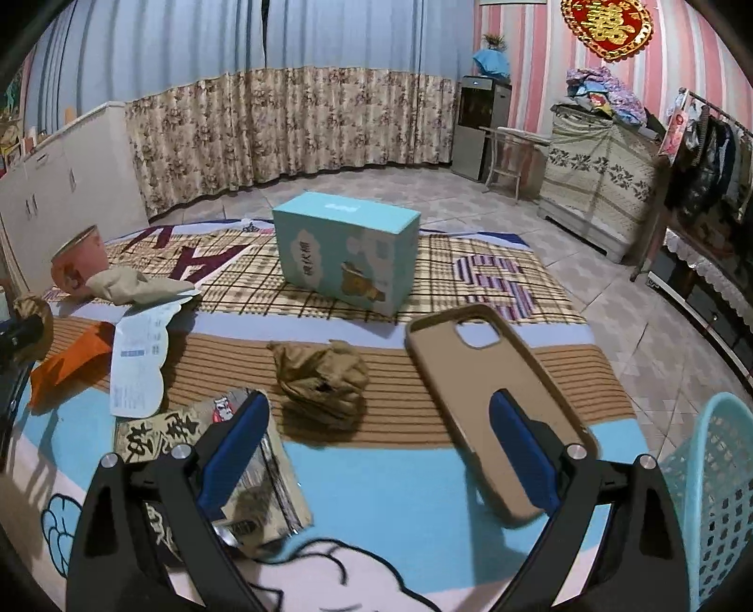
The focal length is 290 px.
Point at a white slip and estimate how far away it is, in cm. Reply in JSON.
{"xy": [139, 367], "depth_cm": 13.9}
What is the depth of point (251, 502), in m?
0.105
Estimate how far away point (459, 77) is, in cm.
205.3
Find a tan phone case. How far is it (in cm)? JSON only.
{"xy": [466, 392], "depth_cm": 16.1}
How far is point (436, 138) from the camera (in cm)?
242.5
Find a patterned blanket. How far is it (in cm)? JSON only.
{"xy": [400, 494], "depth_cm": 12.0}
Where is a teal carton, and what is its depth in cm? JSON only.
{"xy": [348, 249], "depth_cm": 19.8}
